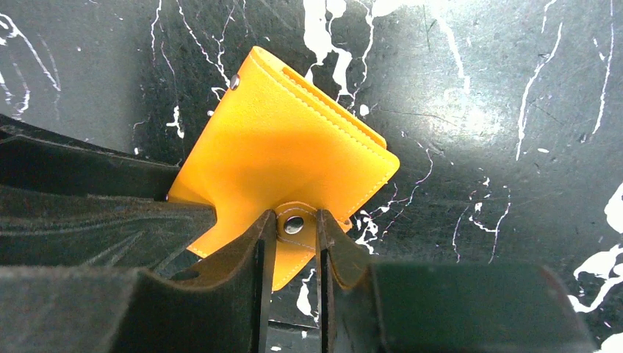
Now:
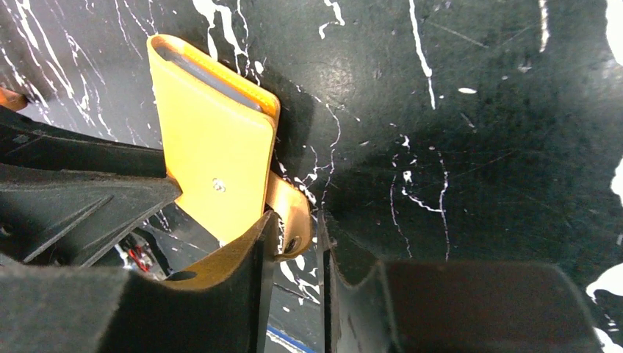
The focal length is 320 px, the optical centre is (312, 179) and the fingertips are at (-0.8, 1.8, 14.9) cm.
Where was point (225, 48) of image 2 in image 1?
[328, 87]
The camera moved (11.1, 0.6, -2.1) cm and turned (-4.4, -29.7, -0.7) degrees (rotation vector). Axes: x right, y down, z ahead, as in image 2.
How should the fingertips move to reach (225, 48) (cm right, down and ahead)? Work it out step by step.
Same point in image 1: (328, 87)
Lens distortion: small
Without the rotation = (328, 87) rotated by (4.4, 29.7, 0.7) degrees = (522, 40)
Shift in x = 522 - 225 = 297 px
Pixels from centre = 522 - 312 = 210 px
Depth = (focal length × move right - pixels from centre × move ahead) / shift = (320 × 11.1 - 210 × (-2.1)) / 297 = (3552 - (-441)) / 297 = 3993 / 297 = 13.4 cm
Right of the camera = (x - centre x) × depth / focal length = (225 - 312) × 13.4 / 320 = -3.6 cm
Down from the camera = (y - centre y) × depth / focal length = (48 - 179) × 13.4 / 320 = -5.5 cm
Offset = (right, down, depth) - fingertips = (-3.6, -5.5, 13.4) - (-0.8, 1.8, 14.9) = (-2.8, -7.3, -1.5) cm
If I closed now, would that point be between the fingertips? no
